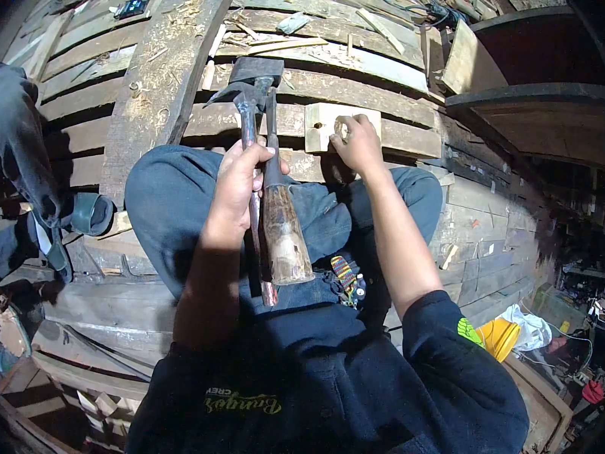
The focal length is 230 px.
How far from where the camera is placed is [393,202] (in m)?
0.354

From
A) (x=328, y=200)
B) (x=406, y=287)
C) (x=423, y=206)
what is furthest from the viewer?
(x=328, y=200)

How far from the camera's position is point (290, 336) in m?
0.305

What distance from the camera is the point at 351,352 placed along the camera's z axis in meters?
0.272

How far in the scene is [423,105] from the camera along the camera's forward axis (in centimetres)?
53.5

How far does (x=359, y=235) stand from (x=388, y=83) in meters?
0.406

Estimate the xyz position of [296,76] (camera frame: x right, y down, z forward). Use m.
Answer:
(-0.011, -0.334, 0.438)

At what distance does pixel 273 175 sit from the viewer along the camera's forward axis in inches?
10.55

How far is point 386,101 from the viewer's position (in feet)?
1.638

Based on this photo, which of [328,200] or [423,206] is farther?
[328,200]

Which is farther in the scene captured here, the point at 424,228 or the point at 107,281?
the point at 107,281

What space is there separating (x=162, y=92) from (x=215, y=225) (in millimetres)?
274

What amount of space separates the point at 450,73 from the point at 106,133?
90.6 centimetres

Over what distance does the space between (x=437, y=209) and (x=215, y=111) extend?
1.663 ft

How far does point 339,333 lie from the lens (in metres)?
0.327

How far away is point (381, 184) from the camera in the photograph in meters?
0.364

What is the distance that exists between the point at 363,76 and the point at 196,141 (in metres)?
0.440

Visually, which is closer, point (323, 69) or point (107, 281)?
point (323, 69)

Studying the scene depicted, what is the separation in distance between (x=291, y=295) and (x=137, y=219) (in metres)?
0.278

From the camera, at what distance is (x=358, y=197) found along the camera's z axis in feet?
1.518

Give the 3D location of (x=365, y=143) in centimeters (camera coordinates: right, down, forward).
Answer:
(11.2, -14.8, 38.3)

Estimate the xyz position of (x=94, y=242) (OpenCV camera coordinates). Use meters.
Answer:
(-0.617, 0.040, 0.481)

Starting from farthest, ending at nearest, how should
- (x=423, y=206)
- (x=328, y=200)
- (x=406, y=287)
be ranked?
(x=328, y=200) > (x=423, y=206) > (x=406, y=287)
